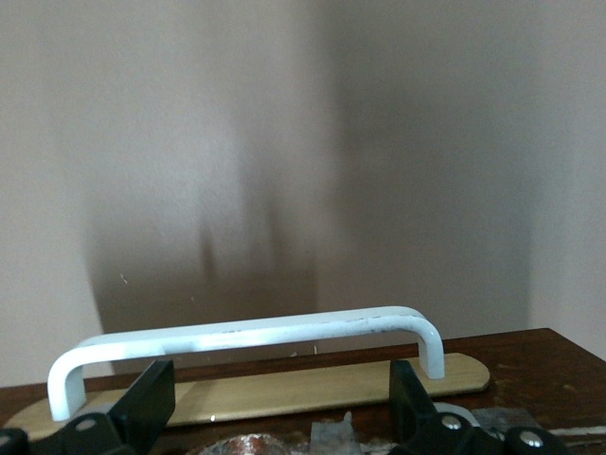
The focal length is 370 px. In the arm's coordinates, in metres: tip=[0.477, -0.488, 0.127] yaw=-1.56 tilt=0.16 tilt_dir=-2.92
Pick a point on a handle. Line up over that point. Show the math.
Handle: at (246, 332)
Going straight down, the gripper lands at: (282, 370)
Offset right in the picture ≈ -0.014 m
Offset up in the picture ≈ 0.024 m
Picture right, in the arm's axes = (cos(yaw), sin(yaw)) = (cos(-1.56), sin(-1.56)) = (0.011, -1.000)
Picture up, in the arm's axes = (-sin(yaw), cos(yaw)) = (1.000, 0.011)
Move = offset right × picture right + offset up × picture up = -0.014 × (0.011, -1.000) + 0.024 × (1.000, 0.011) = (0.024, 0.014) m
Goal = tip + move = (0.477, -0.488) + (0.024, 0.014) = (0.501, -0.474) m
Distance to move = √(0.024² + 0.014²) = 0.028 m
Lined up before the move (within 0.02 m)? 0.028 ≥ 0.02, so no
